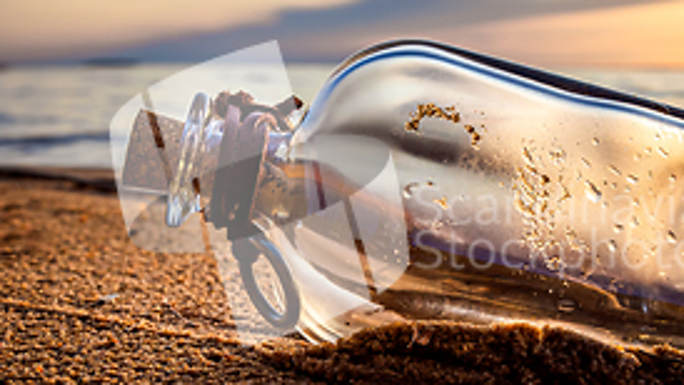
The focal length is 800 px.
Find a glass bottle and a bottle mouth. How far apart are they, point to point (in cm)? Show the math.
Glass bottle: pixel (483, 206), depth ≈ 15.1 cm
Bottle mouth: pixel (190, 166), depth ≈ 14.7 cm
Difference in the image plane ≈ 5.5 cm
Depth difference = 15.1 − 14.7 = 0.4 cm
Total distance = √(difference in the image plane² + depth difference²) = √(5.5² + 0.4²) = 5.5 cm
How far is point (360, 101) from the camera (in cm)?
15.5
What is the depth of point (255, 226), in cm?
15.0
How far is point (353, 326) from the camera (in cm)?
15.7
